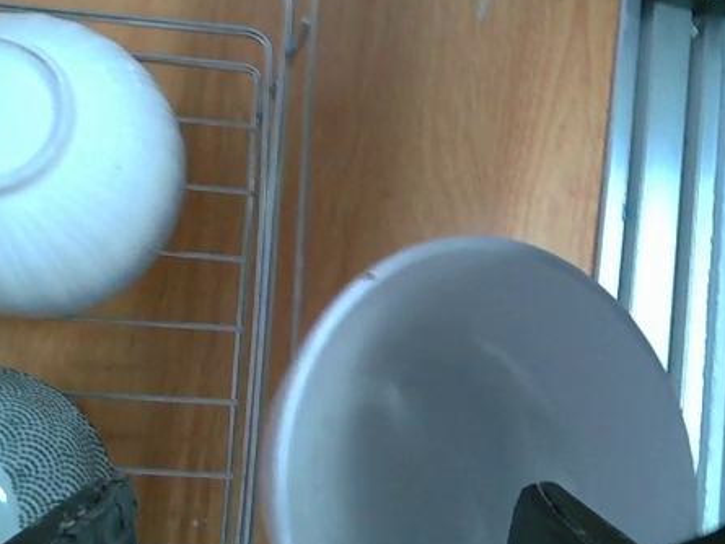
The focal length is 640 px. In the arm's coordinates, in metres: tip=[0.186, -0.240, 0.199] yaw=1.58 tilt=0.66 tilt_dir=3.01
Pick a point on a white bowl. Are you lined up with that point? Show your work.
White bowl: pixel (25, 168)
Spot straight below the gripper: (294, 476)
Offset right in the image: about -0.087 m
Offset up in the image: about 0.093 m
Image right, in the arm's axes = (cos(yaw), sin(yaw)) = (cos(1.58), sin(1.58)) = (-0.009, 1.000)
Image up, in the arm's axes = (-sin(yaw), cos(yaw)) = (-1.000, -0.009)
Move = offset right * image right + offset up * image up = -0.087 * (-0.009, 1.000) + 0.093 * (-1.000, -0.009) = (-0.092, -0.088) m
Target = tip + move = (0.186, -0.240) + (-0.092, -0.088) = (0.094, -0.328) m
Distance to move = sqrt((-0.092)^2 + (-0.088)^2) = 0.127 m
Lined up (within 0.02 m)? 0.127 >= 0.02, so no
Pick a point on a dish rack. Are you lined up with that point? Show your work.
Dish rack: pixel (166, 367)
Spot straight below the gripper: (294, 476)
Offset right in the image: about -0.051 m
Offset up in the image: about 0.037 m
Image right, in the arm's axes = (cos(yaw), sin(yaw)) = (cos(1.58), sin(1.58)) = (-0.009, 1.000)
Image up, in the arm's axes = (-sin(yaw), cos(yaw)) = (-1.000, -0.009)
Move = offset right * image right + offset up * image up = -0.051 * (-0.009, 1.000) + 0.037 * (-1.000, -0.009) = (-0.037, -0.051) m
Target = tip + move = (0.186, -0.240) + (-0.037, -0.051) = (0.149, -0.291) m
Distance to move = sqrt((-0.037)^2 + (-0.051)^2) = 0.063 m
Lined up (within 0.02 m)? 0.063 >= 0.02, so no
